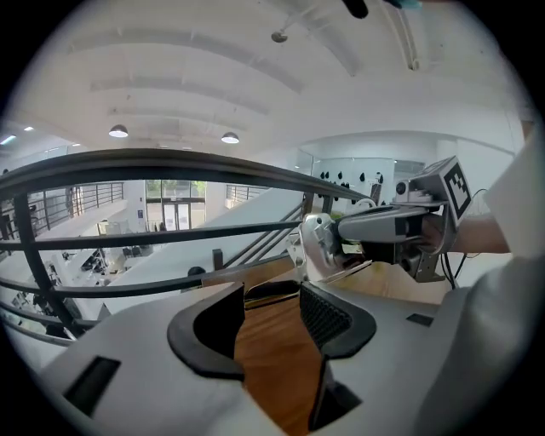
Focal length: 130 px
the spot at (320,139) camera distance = 98.6 in
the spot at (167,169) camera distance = 10.3 in
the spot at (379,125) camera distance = 59.6 in
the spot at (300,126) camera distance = 111.8 in
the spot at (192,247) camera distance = 70.0 in
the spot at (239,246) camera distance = 88.9 in
